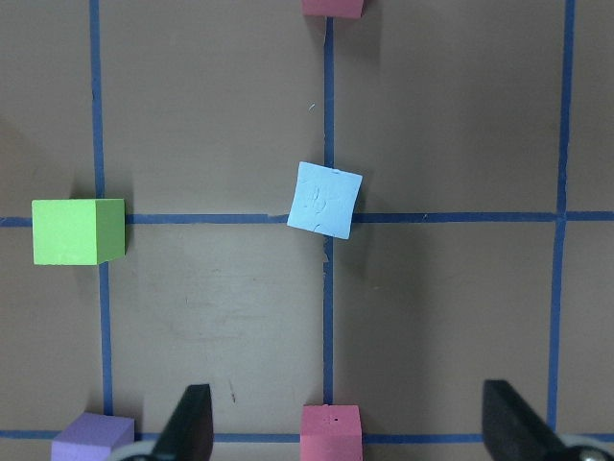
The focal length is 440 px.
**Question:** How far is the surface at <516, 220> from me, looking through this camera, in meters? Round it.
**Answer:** 0.46 meters.

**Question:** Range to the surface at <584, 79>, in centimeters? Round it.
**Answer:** 45 centimeters.

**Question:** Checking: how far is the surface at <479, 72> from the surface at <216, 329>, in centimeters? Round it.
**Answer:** 38 centimeters.

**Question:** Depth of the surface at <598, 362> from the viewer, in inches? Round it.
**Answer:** 18 inches.

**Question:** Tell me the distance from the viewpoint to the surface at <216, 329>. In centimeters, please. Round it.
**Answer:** 48 centimeters.

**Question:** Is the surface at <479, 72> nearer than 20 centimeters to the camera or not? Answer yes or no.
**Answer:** No.

